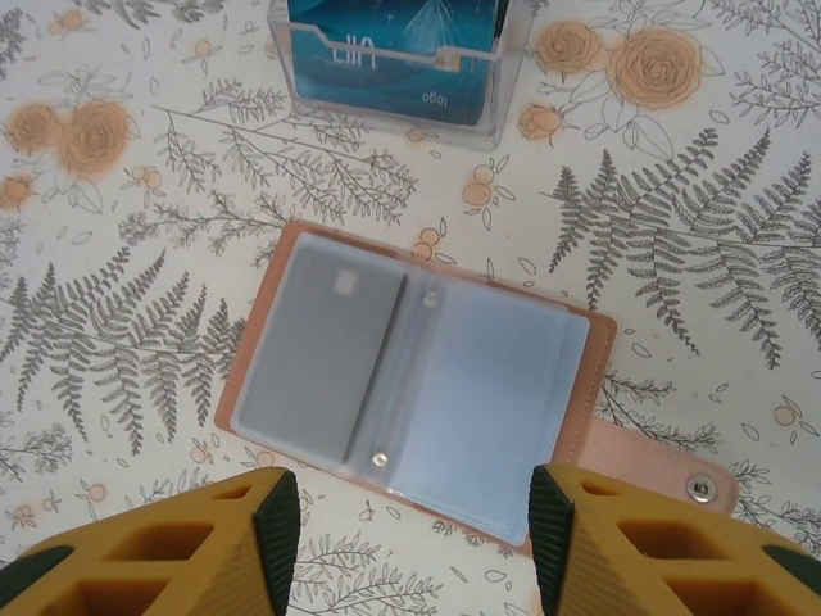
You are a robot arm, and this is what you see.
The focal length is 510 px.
> How far does the pale credit card sit to either side of the jaws, in millimeters?
left 41
> How far should the end effector advance along its axis to be level with the pale credit card, in millimeters? Number only.
124
> From fingertips to the card holder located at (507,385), what's the distance, in millimeters? Number only.
122
